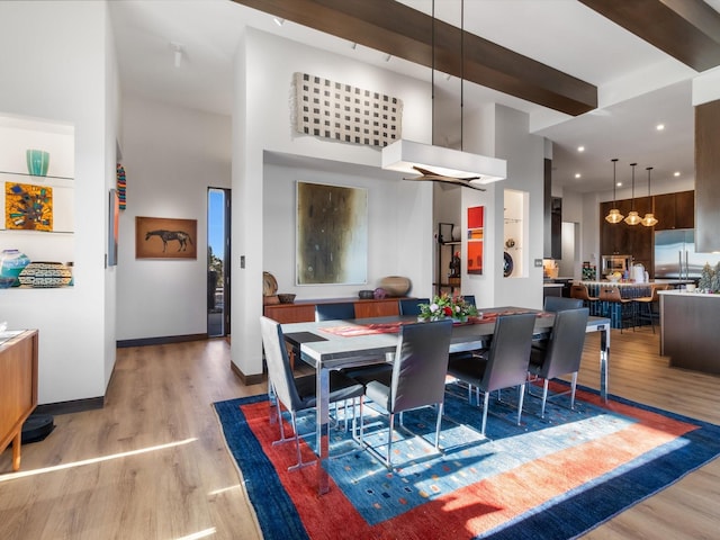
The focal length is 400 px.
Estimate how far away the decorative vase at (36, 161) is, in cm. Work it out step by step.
Endpoints: (37, 149), (37, 176)
Real size ≈ 22.8 cm
Size in pixels = 176 - 149 = 27 px
Depth = focal length * real size / size in pixels = 400 * 22.8 / 27 = 337.8 cm
